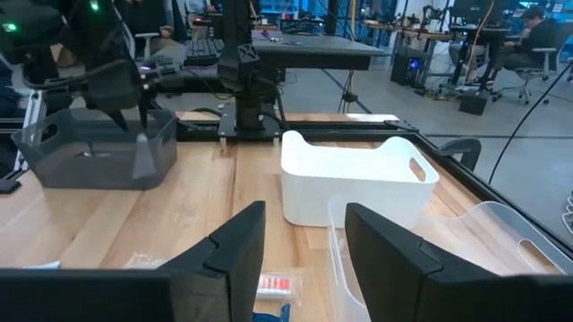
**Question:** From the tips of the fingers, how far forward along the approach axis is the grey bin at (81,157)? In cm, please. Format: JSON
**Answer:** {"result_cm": 28.3}

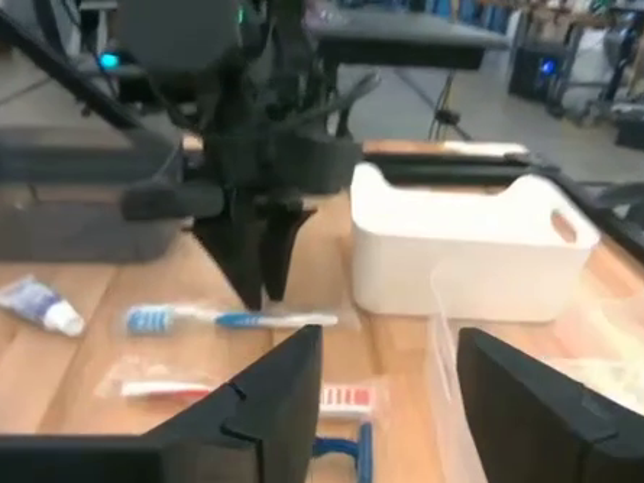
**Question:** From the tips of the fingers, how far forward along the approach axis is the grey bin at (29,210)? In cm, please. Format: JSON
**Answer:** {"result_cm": 28.8}

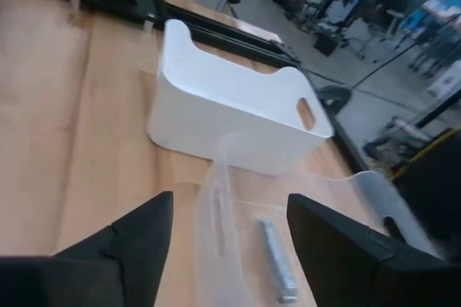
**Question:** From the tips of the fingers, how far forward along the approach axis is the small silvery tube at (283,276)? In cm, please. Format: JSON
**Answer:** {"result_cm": 9.2}

